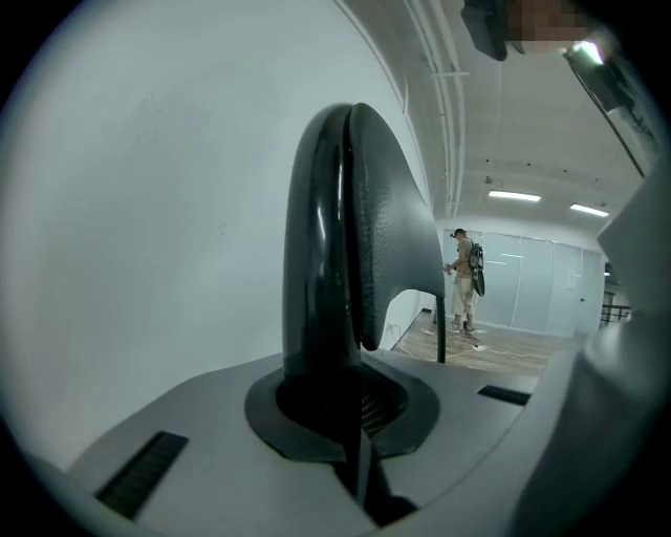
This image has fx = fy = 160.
The camera sees the spot at pixel <456, 185> at a depth of 96.9 inches.
The camera sees the spot at pixel <235, 177> at a depth of 8.8 inches.
The camera sees the spot at pixel <286, 124> at a depth of 10.5 inches.
